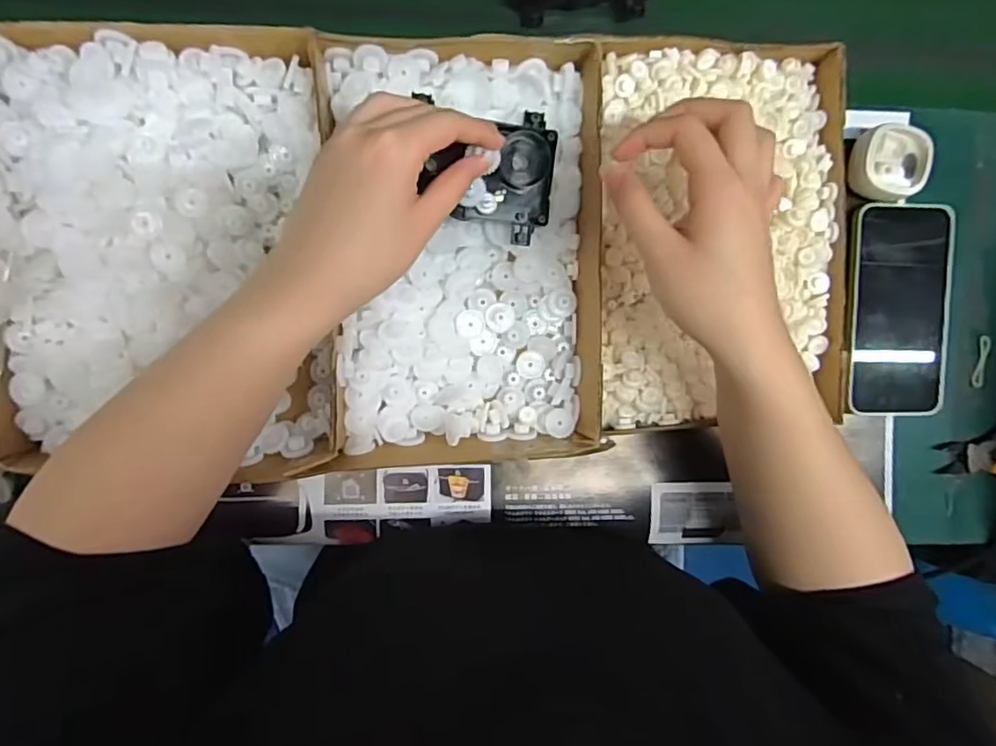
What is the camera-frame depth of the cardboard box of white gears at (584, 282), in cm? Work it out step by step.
Edges: (444, 38), (444, 464)
Actual size across the line of sight: about 29.4 cm
Size in the image = 464 - 38 = 426 px
Focal length: about 600 px
Distance from the camera = focal length * actual size / size in the image = 600 * 29.4 / 426 = 41.4 cm
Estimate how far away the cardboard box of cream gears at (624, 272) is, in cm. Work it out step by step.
Edges: (706, 39), (706, 421)
Actual size across the line of sight: about 27.5 cm
Size in the image = 421 - 39 = 382 px
Distance from the camera = focal length * actual size / size in the image = 600 * 27.5 / 382 = 43.2 cm
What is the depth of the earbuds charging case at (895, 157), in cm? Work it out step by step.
Edges: (847, 164), (933, 164)
Actual size across the line of sight: about 6.4 cm
Size in the image = 933 - 847 = 86 px
Distance from the camera = focal length * actual size / size in the image = 600 * 6.4 / 86 = 44.7 cm
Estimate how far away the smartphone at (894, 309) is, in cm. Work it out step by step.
Edges: (905, 205), (898, 415)
Actual size across the line of sight: about 16.5 cm
Size in the image = sqrt((905 - 898)^2 + (415 - 205)^2) = 210 px
Distance from the camera = focal length * actual size / size in the image = 600 * 16.5 / 210 = 47.1 cm
